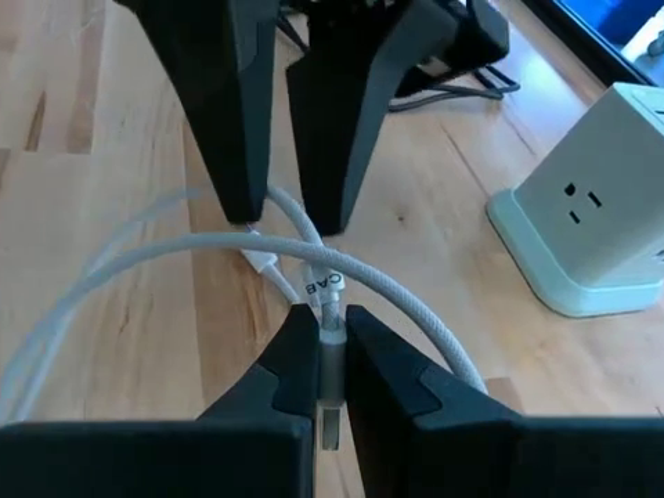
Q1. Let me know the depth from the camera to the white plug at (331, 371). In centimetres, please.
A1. 9.2

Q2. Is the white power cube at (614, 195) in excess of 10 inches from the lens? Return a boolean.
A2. False

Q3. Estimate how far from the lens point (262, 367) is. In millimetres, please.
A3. 72

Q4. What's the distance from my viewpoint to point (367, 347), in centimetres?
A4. 8.2

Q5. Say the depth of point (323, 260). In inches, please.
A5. 4.0

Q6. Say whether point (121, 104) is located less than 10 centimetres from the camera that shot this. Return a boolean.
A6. False

